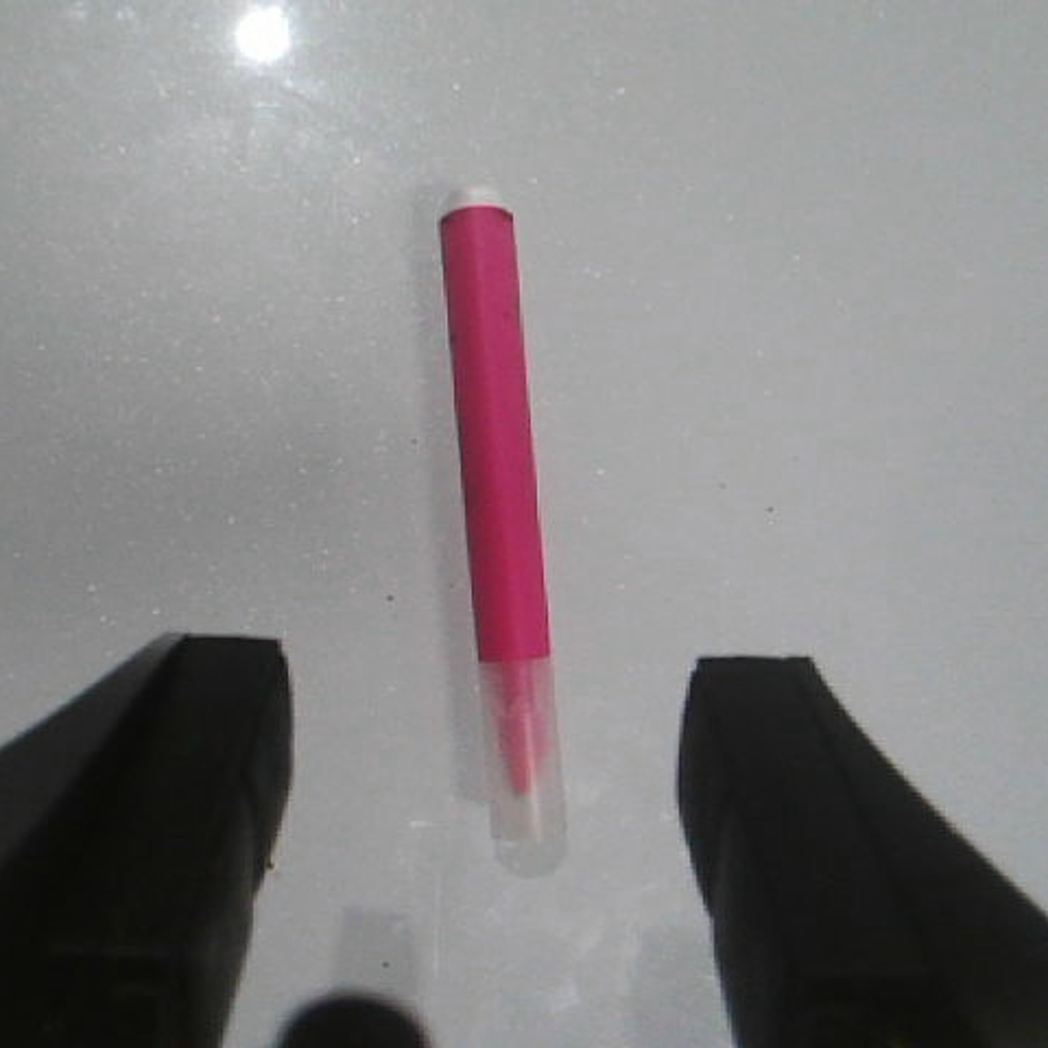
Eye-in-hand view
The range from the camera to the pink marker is 8.4 in.
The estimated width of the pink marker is 0.6 in.
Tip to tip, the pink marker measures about 5.5 in.
